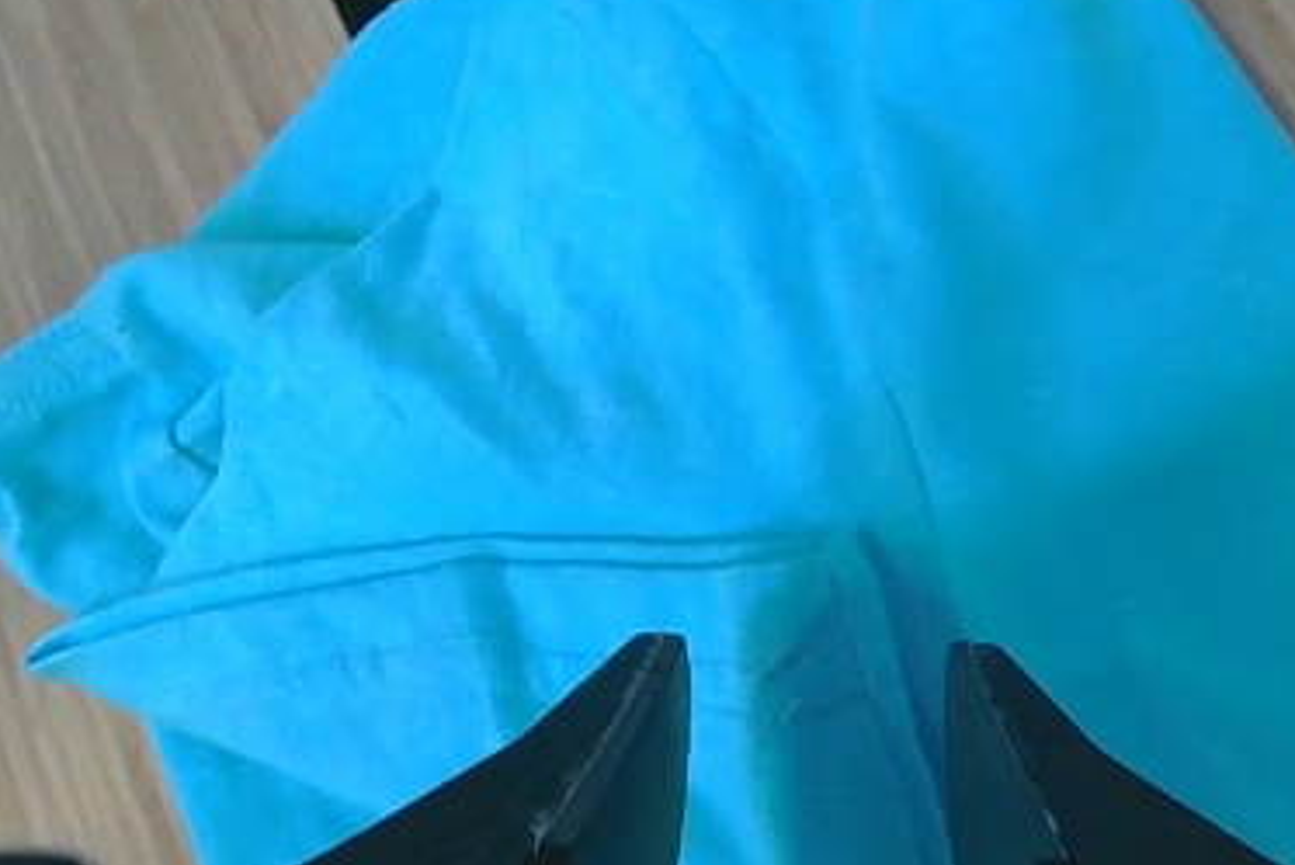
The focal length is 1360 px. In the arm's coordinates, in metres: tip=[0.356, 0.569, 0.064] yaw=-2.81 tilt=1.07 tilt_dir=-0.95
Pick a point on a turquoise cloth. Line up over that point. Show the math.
Turquoise cloth: at (803, 269)
Going straight down, the gripper lands at: (902, 668)
Error right in the picture: about -0.014 m
Error up in the picture: about 0.054 m
Picture right, in the arm's axes = (cos(yaw), sin(yaw)) = (cos(-2.81), sin(-2.81)) = (-0.946, -0.326)
Picture up, in the arm's axes = (-sin(yaw), cos(yaw)) = (0.326, -0.946)
Move = error right * picture right + error up * picture up = -0.014 * (-0.946, -0.326) + 0.054 * (0.326, -0.946) = (0.031, -0.047) m
Goal = tip + move = (0.356, 0.569) + (0.031, -0.047) = (0.387, 0.522) m
Length of the move = sqrt(0.031^2 + (-0.047)^2) = 0.056 m
Already lined up (within 0.02 m)? 0.056 >= 0.02, so no
